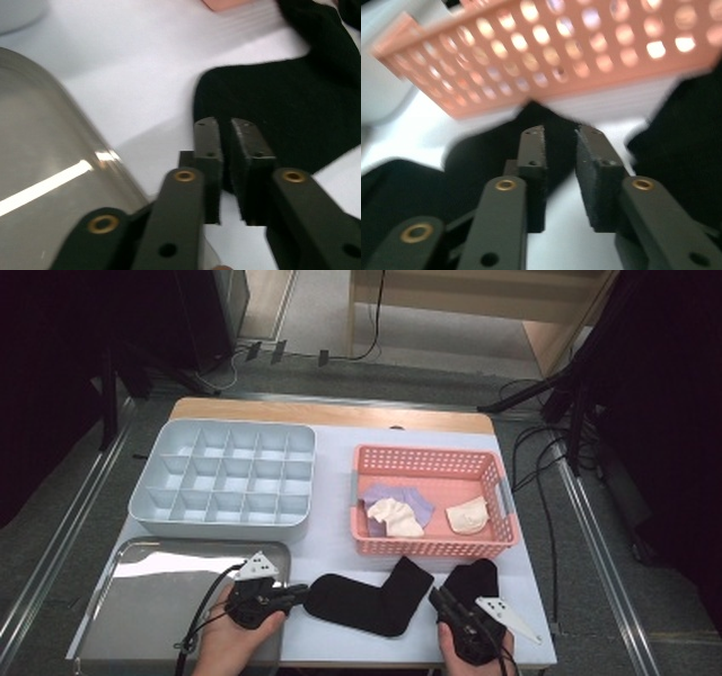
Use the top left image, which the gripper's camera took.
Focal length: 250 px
What depth does the camera see the spot at pixel (168, 104) at? Answer in a sentence. Seen from the camera, the spot at pixel (168, 104) lies at a depth of 5 inches.
Which of these two is further from the camera: the spot at pixel (353, 209), the black sock at (311, 107)? Answer in a sentence. Of the spot at pixel (353, 209) and the black sock at (311, 107), the more remote from the camera is the black sock at (311, 107).
Is distance camera to the spot at pixel (260, 17) smaller than 20 inches? Yes
Who's farther from the camera here, the spot at pixel (243, 226) or the spot at pixel (10, 196)? Answer in a sentence. Measured from the camera, the farther of the spot at pixel (243, 226) and the spot at pixel (10, 196) is the spot at pixel (243, 226).
Estimate the distance between the camera and the spot at pixel (9, 209). Answer in a sentence. Judging by eye, the spot at pixel (9, 209) is 4 inches from the camera.
How far from the camera would you say the spot at pixel (155, 137) is? Answer in a sentence. From the lens, the spot at pixel (155, 137) is about 5 inches away.
What distance is there between the black sock at (311, 107) and the spot at pixel (155, 137)? Answer in a sentence. Measured point to point, the black sock at (311, 107) and the spot at pixel (155, 137) are 4 inches apart.
Distance from the spot at pixel (243, 226) to the spot at pixel (10, 196)? Answer in a sentence. The spot at pixel (10, 196) and the spot at pixel (243, 226) sit about 4 inches from each other.
